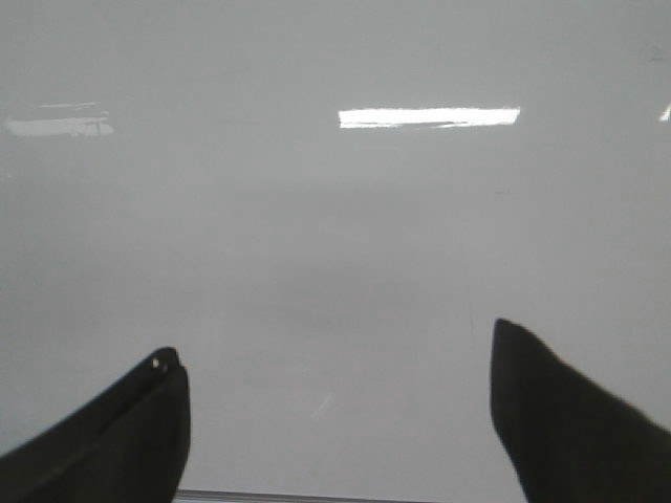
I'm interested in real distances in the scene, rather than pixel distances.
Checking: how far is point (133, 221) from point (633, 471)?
Estimated: 38.8cm.
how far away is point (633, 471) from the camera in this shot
Around 6.6cm.
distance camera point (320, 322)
Maybe 39.3cm.
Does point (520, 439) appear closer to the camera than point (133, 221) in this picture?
yes
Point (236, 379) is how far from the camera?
40.8cm, roughly.
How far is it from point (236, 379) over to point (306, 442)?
That's roughly 7.4cm.
